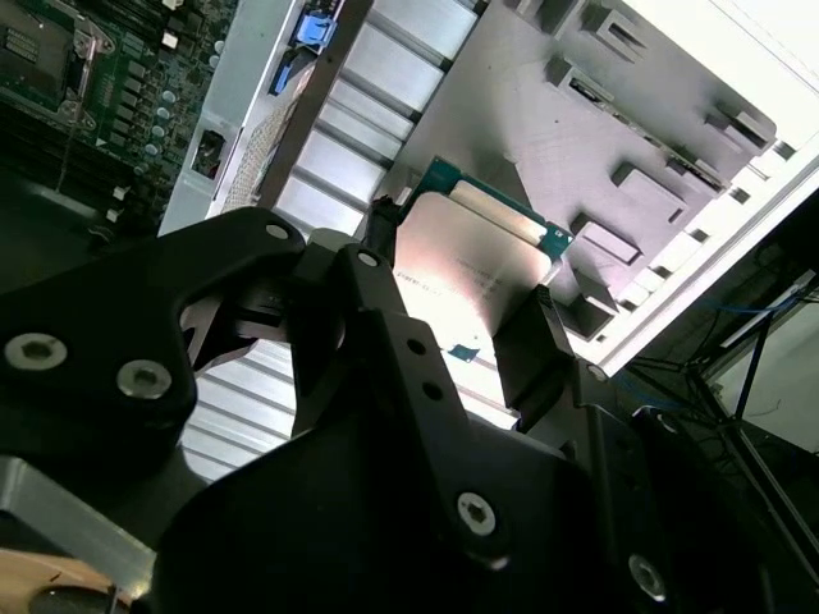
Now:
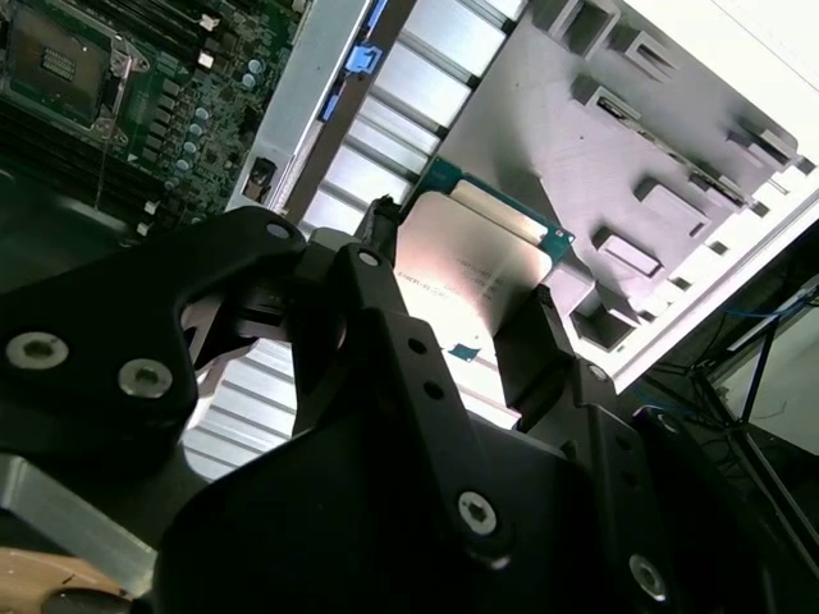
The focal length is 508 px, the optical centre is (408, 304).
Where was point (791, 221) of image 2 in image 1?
[772, 208]
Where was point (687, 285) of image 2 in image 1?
[668, 274]
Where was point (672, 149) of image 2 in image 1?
[648, 132]
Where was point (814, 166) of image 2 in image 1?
[794, 151]
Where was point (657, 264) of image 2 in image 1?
[636, 251]
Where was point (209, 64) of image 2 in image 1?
[173, 45]
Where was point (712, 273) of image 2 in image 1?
[693, 261]
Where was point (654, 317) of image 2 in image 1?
[635, 307]
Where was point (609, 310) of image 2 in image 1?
[587, 298]
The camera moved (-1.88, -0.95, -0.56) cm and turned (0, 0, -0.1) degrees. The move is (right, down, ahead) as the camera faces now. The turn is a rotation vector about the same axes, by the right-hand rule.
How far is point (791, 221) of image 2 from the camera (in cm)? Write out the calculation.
In image 1: (772, 208)
Lens distortion: small
Corrected for the turn = (772, 208) rotated by (0, 0, 0.1) degrees = (772, 209)
Disparity in x = 772 − 791 = -19 px
Pixels from centre = 772 − 408 = 364 px
Depth = (focal length × move right − pixels from centre × move ahead) / disparity = (508 × (-1.88) − 364 × (-0.56)) / (-19) = (-955.04 − (-203.84)) / (-19) = -751.2 / (-19) = 39.5 cm
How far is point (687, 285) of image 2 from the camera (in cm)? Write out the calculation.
In image 1: (668, 274)
Lens distortion: small
Corrected for the turn = (668, 274) rotated by (0, 0, 0.1) degrees = (668, 274)
Disparity in x = 668 − 687 = -19 px
Pixels from centre = 668 − 408 = 260 px
Depth = (focal length × move right − pixels from centre × move ahead) / disparity = (508 × (-1.88) − 260 × (-0.56)) / (-19) = (-955.04 − (-145.6)) / (-19) = -809.44 / (-19) = 42.6 cm
